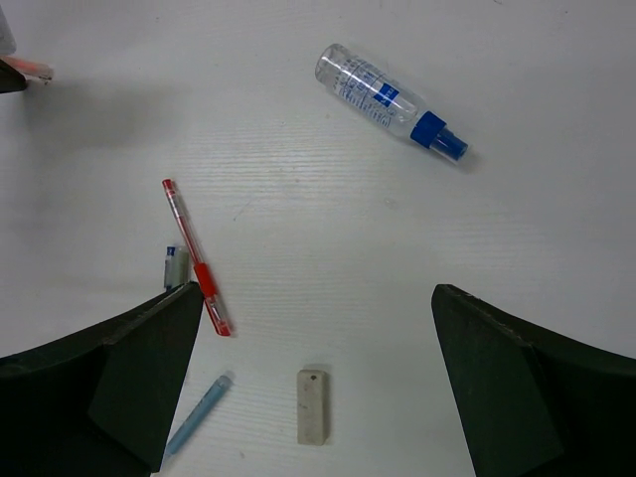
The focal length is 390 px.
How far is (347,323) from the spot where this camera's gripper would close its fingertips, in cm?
16.3

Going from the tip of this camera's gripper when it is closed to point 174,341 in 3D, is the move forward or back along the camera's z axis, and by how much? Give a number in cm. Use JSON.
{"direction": "back", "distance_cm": 2.5}

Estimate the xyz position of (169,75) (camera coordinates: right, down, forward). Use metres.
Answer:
(-0.135, -0.151, 0.362)

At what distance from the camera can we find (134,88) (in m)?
0.371

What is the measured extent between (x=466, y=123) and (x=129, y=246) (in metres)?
0.308

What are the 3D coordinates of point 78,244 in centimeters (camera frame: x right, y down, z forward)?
(-23.0, 0.8, 37.7)

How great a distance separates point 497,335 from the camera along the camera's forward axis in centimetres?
9.3

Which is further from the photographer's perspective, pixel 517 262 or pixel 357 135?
pixel 357 135

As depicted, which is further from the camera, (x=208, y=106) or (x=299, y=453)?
(x=208, y=106)

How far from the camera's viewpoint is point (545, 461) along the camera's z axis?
0.074 m

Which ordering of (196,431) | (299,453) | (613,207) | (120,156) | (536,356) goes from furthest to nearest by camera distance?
(120,156) > (196,431) > (299,453) > (613,207) > (536,356)

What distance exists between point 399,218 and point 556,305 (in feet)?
0.402

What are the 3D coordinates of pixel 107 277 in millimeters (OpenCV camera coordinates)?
(-194, 38, 365)

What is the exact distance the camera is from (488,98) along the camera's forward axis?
0.288 meters

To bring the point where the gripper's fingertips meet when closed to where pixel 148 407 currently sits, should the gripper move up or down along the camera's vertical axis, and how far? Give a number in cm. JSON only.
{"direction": "down", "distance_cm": 2.6}

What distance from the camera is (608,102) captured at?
0.267 meters

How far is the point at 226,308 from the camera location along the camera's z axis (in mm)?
331

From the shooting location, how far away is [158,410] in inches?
4.42

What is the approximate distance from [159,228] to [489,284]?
10.98 inches

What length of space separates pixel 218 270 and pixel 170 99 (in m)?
0.165

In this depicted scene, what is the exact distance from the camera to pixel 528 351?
8.0 cm

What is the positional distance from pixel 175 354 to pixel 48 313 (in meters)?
0.338

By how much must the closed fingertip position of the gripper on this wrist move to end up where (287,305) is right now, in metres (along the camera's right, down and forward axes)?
(-0.022, 0.035, 0.168)

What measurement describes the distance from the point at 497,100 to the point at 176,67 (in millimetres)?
279

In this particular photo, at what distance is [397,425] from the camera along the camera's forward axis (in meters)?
0.289

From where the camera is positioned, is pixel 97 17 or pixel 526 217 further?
pixel 97 17

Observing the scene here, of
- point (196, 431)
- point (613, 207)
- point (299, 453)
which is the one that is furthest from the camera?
point (196, 431)
